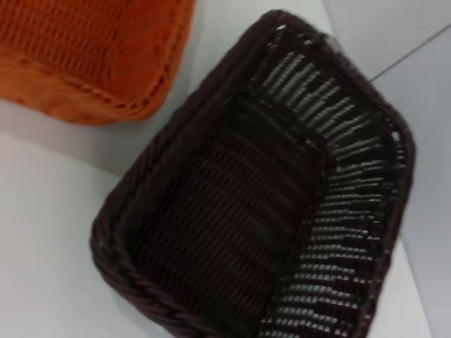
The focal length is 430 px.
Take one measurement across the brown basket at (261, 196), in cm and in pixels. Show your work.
True size ~ 20.5 cm
Edge pixels: (170, 120), (380, 291)
Size in pixels = sqrt((380 - 170)**2 + (291 - 120)**2) = 271 px
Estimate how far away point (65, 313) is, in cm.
30.5
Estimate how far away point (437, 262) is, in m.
0.480
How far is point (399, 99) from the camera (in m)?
0.508
